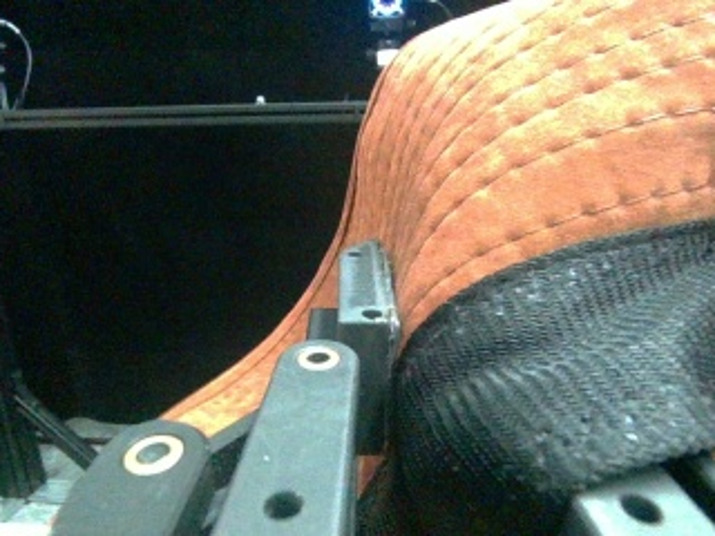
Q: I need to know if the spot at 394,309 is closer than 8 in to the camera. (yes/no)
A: Yes.
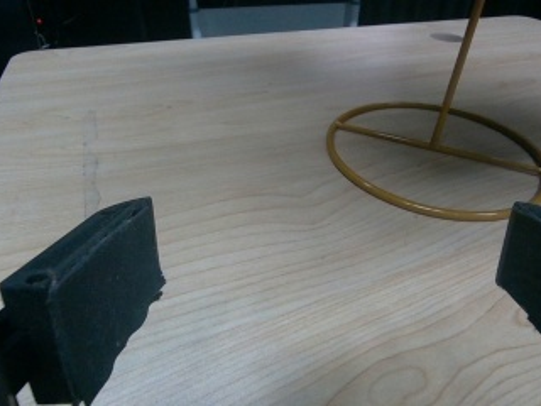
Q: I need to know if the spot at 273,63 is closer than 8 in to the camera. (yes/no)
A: No.
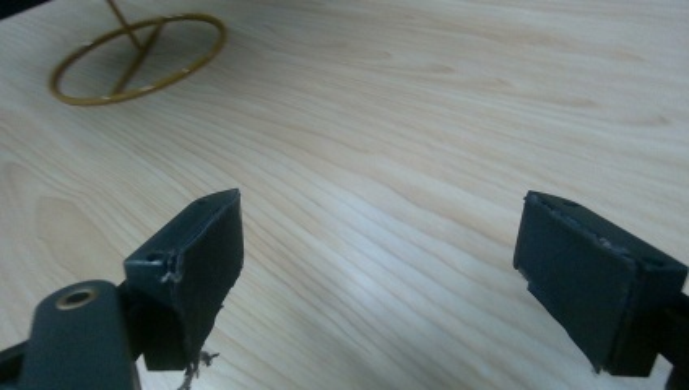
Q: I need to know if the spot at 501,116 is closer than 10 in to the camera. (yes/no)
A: Yes.
